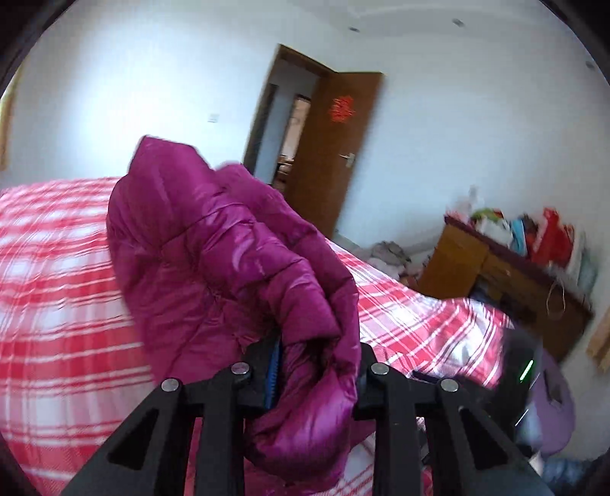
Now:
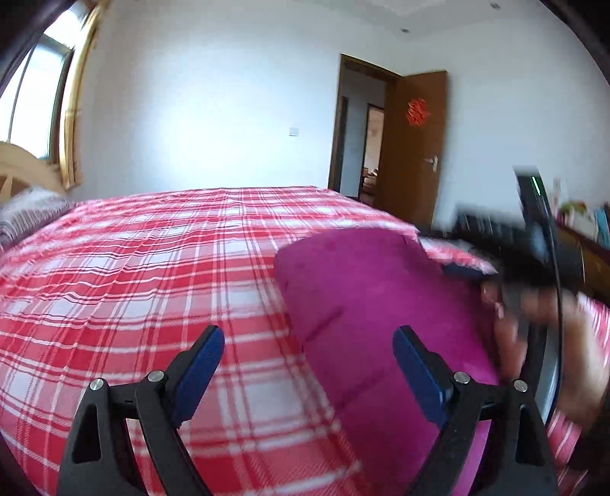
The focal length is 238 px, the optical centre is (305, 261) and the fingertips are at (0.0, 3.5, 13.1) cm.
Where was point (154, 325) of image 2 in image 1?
[67, 334]
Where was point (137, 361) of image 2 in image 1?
[57, 369]
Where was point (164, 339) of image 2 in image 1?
[76, 348]
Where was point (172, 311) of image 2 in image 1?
[79, 321]
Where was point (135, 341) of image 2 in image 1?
[54, 350]
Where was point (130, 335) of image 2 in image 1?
[50, 345]
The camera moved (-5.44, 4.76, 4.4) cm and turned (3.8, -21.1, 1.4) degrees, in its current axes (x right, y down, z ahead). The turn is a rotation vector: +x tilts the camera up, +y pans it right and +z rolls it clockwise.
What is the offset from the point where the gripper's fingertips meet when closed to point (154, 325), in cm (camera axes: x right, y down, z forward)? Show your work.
Same point in image 1: (67, 334)
Lens distortion: too large to triangulate
Depth ≈ 25.0 cm
Right of the camera ≈ -19.3 cm
Down from the camera ≈ 8.1 cm
From the fingertips = (right, down, depth) - fingertips = (-19.3, 8.1, 25.0) - (0.0, 3.5, 13.1) = (-19.3, 4.6, 11.9) cm
Between the fingers? no
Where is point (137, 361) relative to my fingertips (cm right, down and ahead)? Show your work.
Same point in image 1: (57, 369)
Lens distortion: too large to triangulate
Depth ≈ 19.5 cm
Right of the camera ≈ -18.5 cm
Down from the camera ≈ 11.0 cm
From the fingertips = (right, down, depth) - fingertips = (-18.5, 11.0, 19.5) - (0.0, 3.5, 13.1) = (-18.5, 7.5, 6.4) cm
Between the fingers? no
